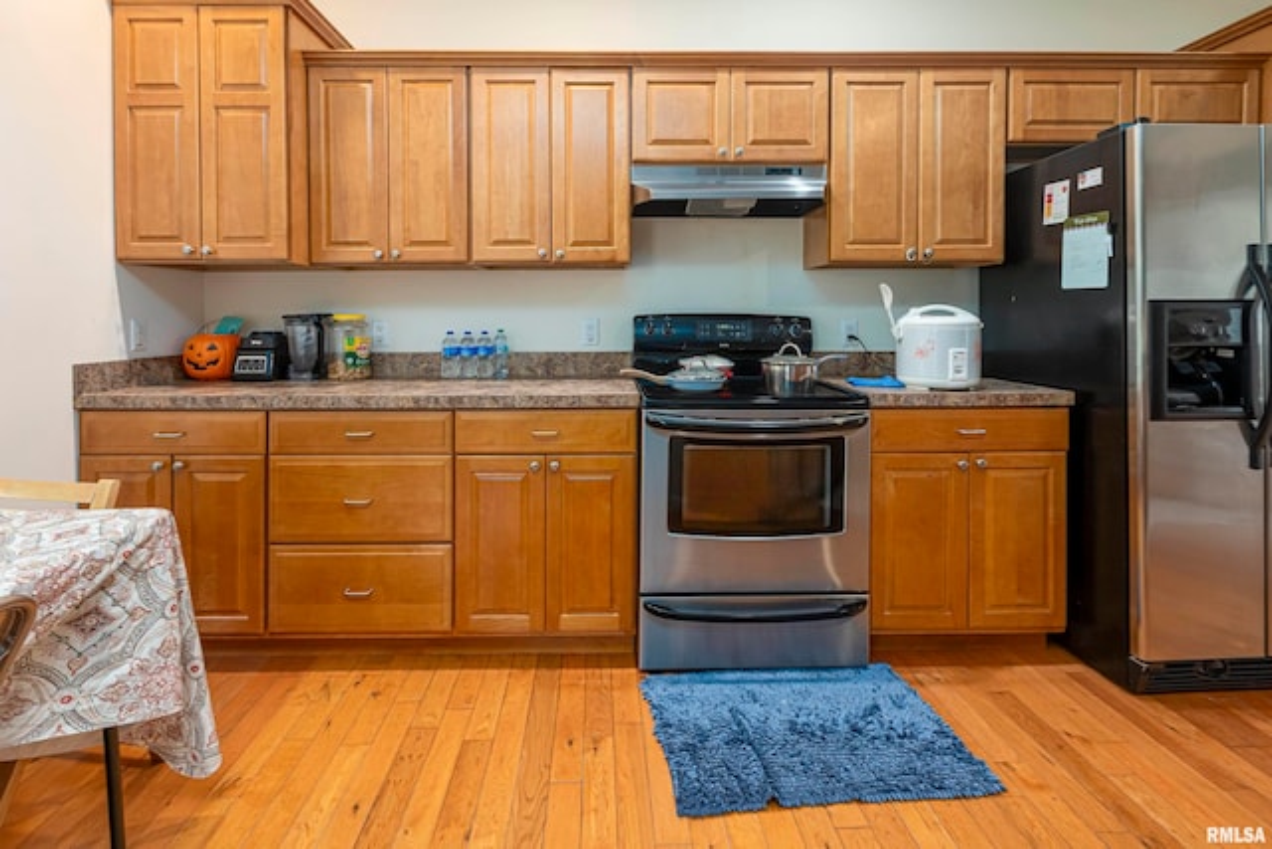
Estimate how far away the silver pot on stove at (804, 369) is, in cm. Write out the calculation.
Edge pixels: (776, 397), (839, 353)
Real span ≈ 26.4 cm
Span in pixels = √((839 - 776)² + (397 - 353)²) = 77 px
Focal length ≈ 920 px
Distance from the camera = focal length · real span / span in pixels = 920 · 26.4 / 77 = 315.4 cm
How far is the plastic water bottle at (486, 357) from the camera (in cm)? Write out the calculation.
Edge pixels: (486, 329), (486, 378)
Real span ≈ 19.3 cm
Span in pixels = 378 - 329 = 49 px
Distance from the camera = focal length · real span / span in pixels = 920 · 19.3 / 49 = 362.4 cm
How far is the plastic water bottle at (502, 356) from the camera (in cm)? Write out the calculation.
Edge pixels: (501, 328), (501, 379)
Real span ≈ 20.1 cm
Span in pixels = 379 - 328 = 51 px
Distance from the camera = focal length · real span / span in pixels = 920 · 20.1 / 51 = 362.6 cm
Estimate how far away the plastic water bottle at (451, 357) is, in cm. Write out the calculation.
Edge pixels: (450, 329), (449, 379)
Real span ≈ 19.6 cm
Span in pixels = √((450 - 449)² + (379 - 329)²) = 50 px
Distance from the camera = focal length · real span / span in pixels = 920 · 19.6 / 50 = 360.6 cm
